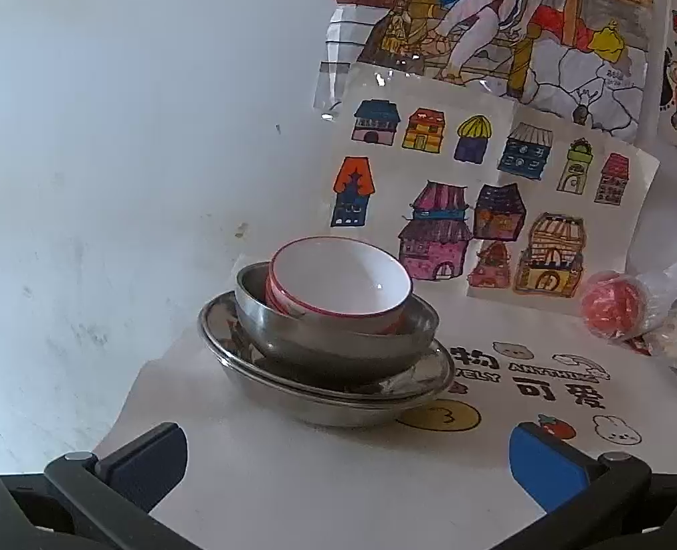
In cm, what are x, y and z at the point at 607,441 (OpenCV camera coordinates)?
(18.5, 11.2, 29.4)

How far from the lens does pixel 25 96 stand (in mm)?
529

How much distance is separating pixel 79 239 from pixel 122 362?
6.79 inches

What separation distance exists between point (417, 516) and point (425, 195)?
38.1cm

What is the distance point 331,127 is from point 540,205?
24.8cm

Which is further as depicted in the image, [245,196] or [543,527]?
[245,196]

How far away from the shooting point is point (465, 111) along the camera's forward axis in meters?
0.506

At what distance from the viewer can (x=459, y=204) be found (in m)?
0.532

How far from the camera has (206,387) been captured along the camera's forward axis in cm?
28.6

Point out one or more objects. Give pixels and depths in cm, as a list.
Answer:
- steel bowl (336, 338): 26.5 cm

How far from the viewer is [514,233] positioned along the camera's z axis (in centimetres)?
53.7

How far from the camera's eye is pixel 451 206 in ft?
1.749

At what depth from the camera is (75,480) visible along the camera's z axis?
0.080 metres

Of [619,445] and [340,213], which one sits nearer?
[619,445]

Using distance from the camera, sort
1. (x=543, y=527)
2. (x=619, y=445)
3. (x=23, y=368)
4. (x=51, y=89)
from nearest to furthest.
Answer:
(x=543, y=527) → (x=619, y=445) → (x=51, y=89) → (x=23, y=368)

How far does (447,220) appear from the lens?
537mm

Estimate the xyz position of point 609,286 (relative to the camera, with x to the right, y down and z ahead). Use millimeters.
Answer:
(290, 8, 481)

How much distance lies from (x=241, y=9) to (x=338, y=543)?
20.47 inches
